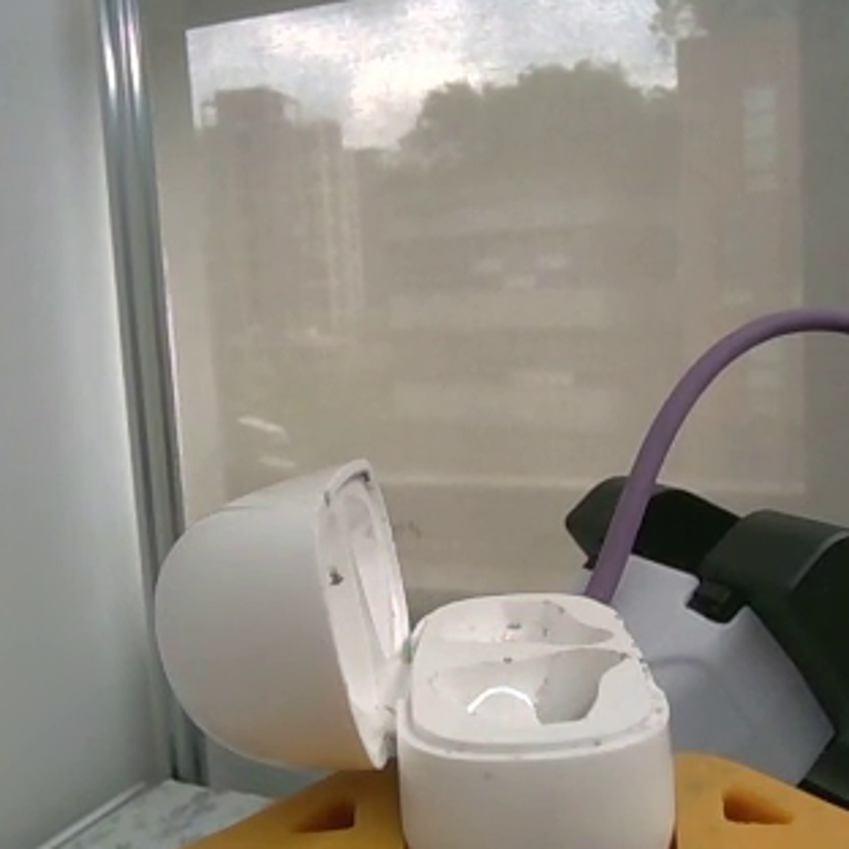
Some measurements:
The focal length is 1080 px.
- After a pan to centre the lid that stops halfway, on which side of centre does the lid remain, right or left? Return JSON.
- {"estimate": "left"}
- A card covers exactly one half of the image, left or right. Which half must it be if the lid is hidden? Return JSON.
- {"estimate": "left"}
